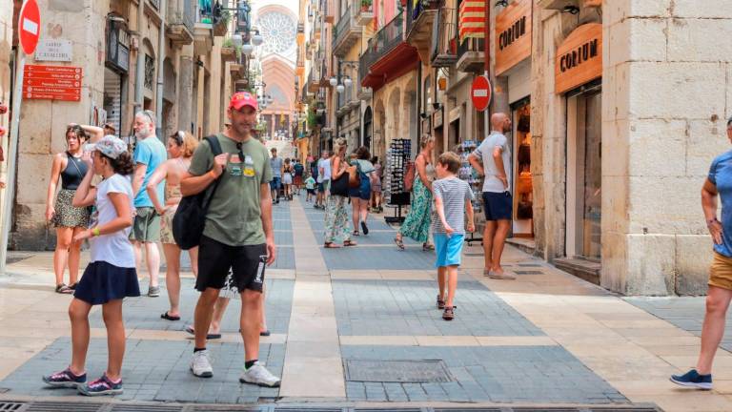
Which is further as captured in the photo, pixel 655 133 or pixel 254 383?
pixel 655 133

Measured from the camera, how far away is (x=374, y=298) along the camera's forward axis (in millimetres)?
8805

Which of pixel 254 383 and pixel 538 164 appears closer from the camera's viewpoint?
pixel 254 383

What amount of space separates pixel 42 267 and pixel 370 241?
6.20 meters

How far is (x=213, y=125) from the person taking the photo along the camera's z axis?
32594 millimetres

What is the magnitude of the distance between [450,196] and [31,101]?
24.2 feet

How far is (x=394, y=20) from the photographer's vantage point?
1194 inches

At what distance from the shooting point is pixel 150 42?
19.0 m

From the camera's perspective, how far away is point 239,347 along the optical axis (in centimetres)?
640

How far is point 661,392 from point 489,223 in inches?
207

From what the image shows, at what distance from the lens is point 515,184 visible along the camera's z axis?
16234 millimetres

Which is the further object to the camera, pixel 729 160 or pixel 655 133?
pixel 655 133

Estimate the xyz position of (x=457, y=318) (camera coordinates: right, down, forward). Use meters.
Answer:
(0.81, 0.99, 7.78)

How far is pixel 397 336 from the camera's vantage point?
696cm

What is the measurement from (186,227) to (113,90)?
12531mm

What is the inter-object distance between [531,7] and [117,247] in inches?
408

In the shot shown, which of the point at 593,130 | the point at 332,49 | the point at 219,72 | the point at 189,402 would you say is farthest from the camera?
the point at 332,49

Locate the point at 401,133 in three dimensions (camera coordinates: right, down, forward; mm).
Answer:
(1274, -2598, 31328)

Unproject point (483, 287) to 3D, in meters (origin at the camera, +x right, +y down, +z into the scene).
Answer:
(1.30, 0.90, 9.68)

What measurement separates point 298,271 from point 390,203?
8.86 m

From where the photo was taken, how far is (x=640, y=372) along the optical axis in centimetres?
577

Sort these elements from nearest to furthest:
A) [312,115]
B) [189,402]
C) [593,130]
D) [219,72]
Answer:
[189,402] → [593,130] → [219,72] → [312,115]

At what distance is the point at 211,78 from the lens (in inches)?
1241
